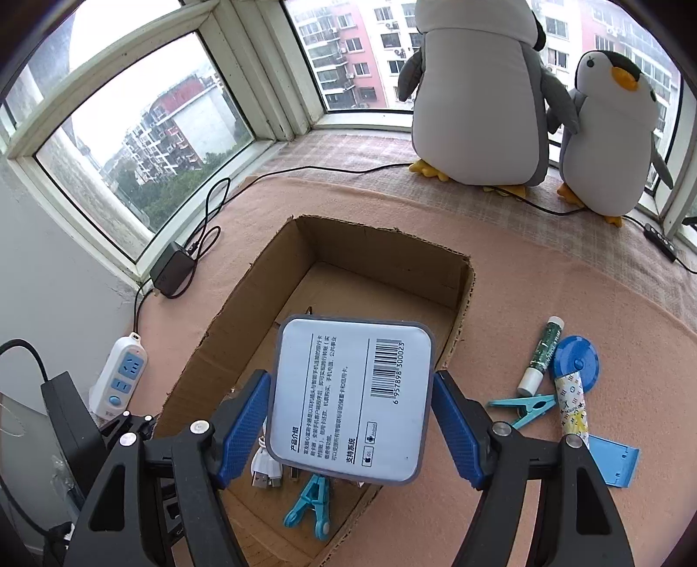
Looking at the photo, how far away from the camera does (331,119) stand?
0.452 meters

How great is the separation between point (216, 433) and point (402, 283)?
19.2 centimetres

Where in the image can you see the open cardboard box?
(462, 300)

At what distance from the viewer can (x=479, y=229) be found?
25.4 centimetres

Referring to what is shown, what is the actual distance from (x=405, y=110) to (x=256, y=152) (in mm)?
302

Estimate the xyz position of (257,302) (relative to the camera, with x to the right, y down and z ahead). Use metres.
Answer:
(-0.084, -0.001, 0.234)

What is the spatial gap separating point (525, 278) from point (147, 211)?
0.566 m

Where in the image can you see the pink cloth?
(543, 278)

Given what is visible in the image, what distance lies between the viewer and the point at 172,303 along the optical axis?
32.9 cm

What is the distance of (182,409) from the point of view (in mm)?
190

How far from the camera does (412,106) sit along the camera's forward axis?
1.197 ft

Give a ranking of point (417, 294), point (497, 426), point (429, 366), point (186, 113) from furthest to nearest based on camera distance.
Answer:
point (186, 113) > point (417, 294) > point (429, 366) > point (497, 426)

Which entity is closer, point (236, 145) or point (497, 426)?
point (497, 426)

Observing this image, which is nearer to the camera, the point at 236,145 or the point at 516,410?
the point at 516,410

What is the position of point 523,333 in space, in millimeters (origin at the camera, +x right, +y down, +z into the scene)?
(146, 25, 192)

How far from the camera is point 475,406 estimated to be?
0.082m

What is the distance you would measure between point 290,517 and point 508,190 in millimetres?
390

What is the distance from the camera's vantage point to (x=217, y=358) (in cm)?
21.3

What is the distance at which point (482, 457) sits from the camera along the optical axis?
0.062 meters
